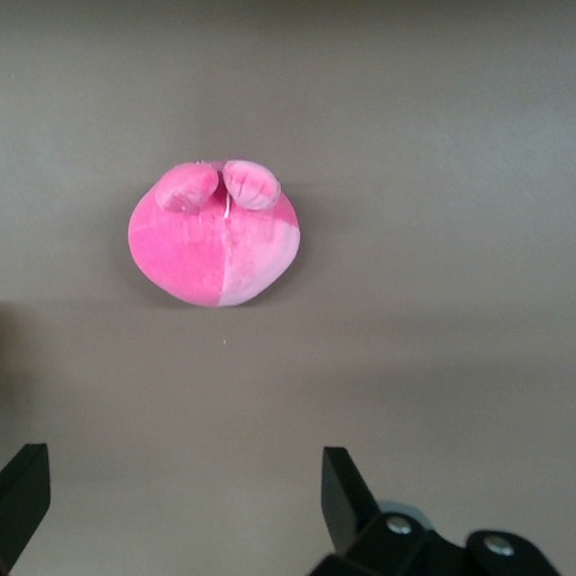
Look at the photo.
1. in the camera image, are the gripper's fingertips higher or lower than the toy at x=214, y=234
The gripper's fingertips are lower in the camera image.
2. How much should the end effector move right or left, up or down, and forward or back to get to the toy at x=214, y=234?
It's 0.3 in right, 3.1 in up and 11.8 in forward.
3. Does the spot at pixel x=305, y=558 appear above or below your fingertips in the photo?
In the photo, the spot at pixel x=305, y=558 is below the fingertips.
